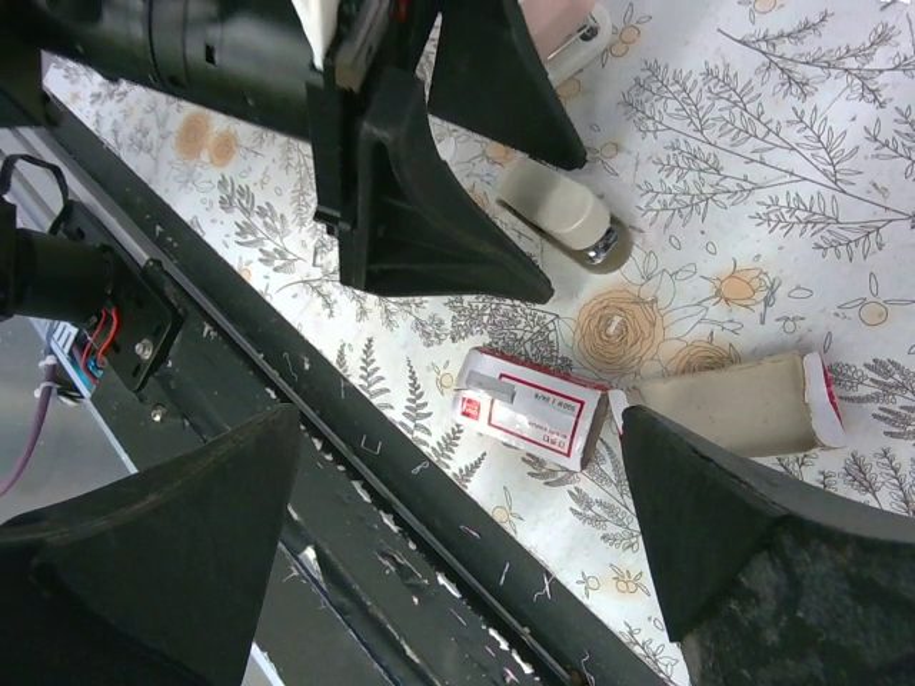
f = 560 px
Q: Check whether the end effector's approach axis comes within 1.1 inches of the stapler at (561,26). Write 1 for yes and 0 for no.
A: 0
Q: Question for the scene: gripper goes 20 inches ahead in its facing direction — is the stapler at (561,26) still beyond it? Write 1 for yes and 0 for no.
A: 0
